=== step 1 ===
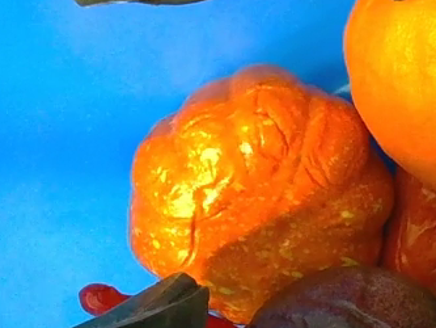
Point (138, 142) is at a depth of 0.17 m.
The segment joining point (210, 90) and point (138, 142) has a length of 0.03 m.
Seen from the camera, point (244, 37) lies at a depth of 0.16 m.
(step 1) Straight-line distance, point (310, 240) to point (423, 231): 0.03 m.
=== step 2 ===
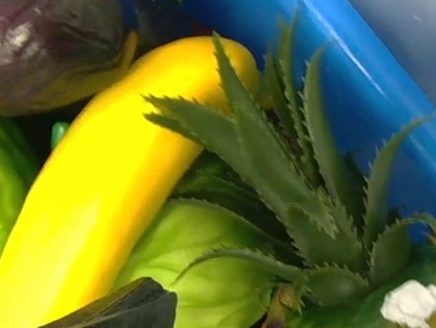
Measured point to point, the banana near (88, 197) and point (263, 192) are 0.05 m apart.
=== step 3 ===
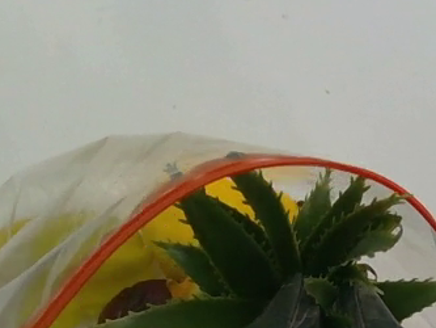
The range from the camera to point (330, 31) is 0.49 m.
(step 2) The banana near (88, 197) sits 0.19 m from the camera.
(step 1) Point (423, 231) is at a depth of 0.16 m.
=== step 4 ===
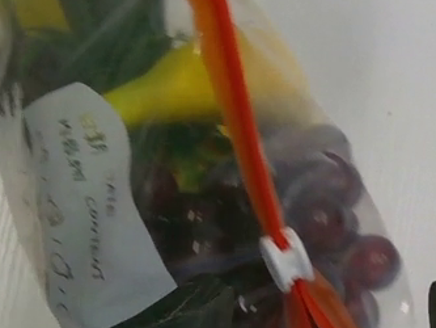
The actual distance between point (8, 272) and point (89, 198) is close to 0.20 m.
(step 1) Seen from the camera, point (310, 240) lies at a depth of 0.15 m.
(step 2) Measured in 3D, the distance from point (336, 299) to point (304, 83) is 0.07 m.
